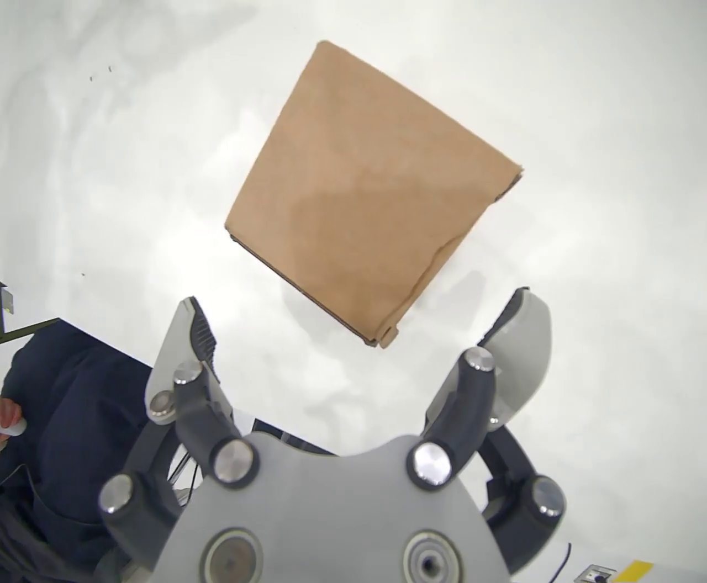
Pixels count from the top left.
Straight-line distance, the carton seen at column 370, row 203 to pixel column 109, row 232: twenty-five centimetres.
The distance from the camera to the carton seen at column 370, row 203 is ten centimetres.
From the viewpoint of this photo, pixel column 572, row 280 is fifteen centimetres away.
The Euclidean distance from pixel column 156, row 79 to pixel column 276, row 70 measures ten centimetres.
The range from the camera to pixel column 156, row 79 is eighteen centimetres.
